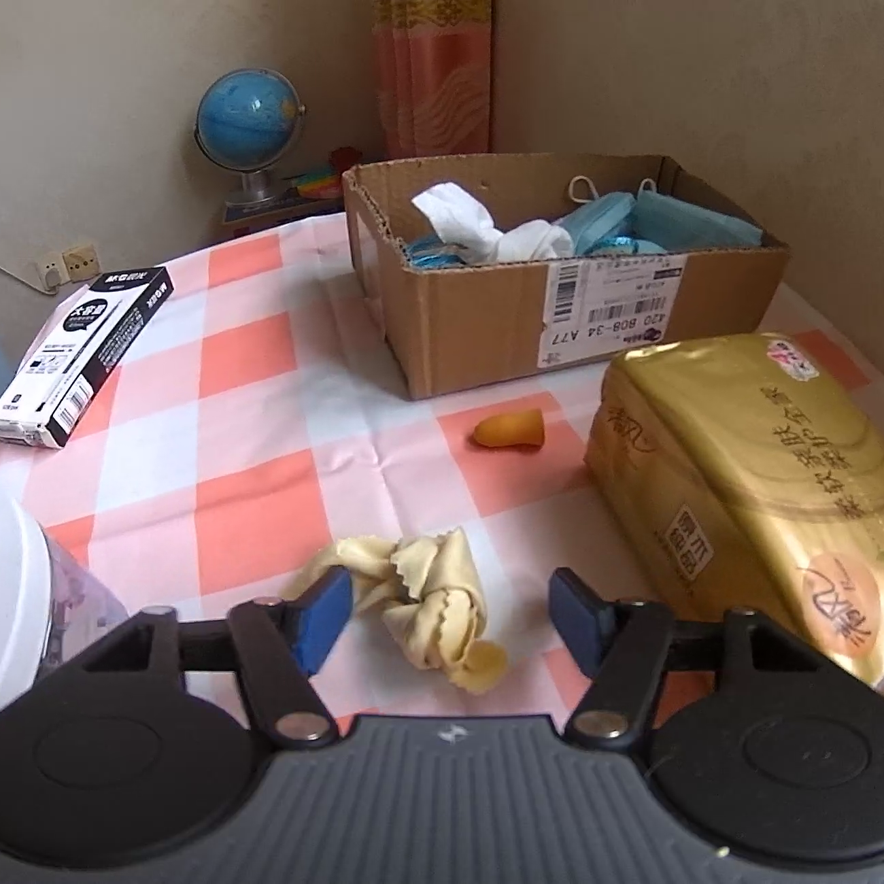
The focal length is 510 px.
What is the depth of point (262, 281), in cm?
30.5
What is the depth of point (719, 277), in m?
0.222
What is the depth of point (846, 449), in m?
0.131
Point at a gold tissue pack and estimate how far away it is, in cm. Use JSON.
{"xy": [746, 480], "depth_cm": 12.4}
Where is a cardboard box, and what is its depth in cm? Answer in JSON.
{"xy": [466, 326], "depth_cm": 20.1}
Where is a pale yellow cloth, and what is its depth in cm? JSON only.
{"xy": [425, 581], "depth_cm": 13.6}
